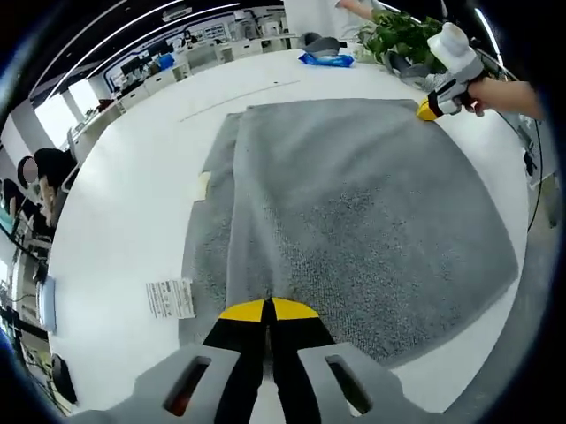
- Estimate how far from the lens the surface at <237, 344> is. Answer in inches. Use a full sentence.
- The surface at <237, 344> has a depth from the camera of 2.5 inches.
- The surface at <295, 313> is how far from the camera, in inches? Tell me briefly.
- The camera depth at the surface at <295, 313> is 3.3 inches.
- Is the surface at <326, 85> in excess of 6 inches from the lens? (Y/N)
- Y.
